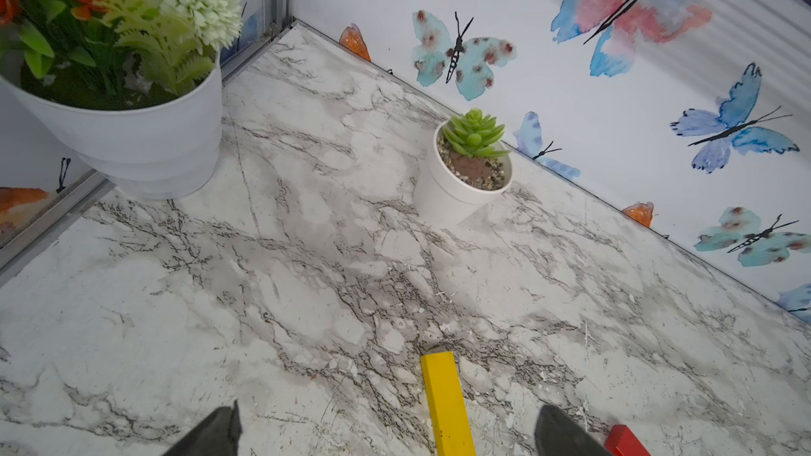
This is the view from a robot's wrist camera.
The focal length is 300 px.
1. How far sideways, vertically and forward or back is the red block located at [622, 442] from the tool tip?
It's 9.5 inches to the right, 8.4 inches down and 4.9 inches forward.
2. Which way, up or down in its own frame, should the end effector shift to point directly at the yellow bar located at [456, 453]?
In the tool frame, pointing straight at the yellow bar located at [456, 453] requires the gripper to move down.
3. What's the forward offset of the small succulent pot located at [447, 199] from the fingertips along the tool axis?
9.5 inches.
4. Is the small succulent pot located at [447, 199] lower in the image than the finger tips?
No.
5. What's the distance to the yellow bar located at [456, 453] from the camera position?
10.1 inches or so.
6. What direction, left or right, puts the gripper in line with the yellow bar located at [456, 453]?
For the yellow bar located at [456, 453], it's right.
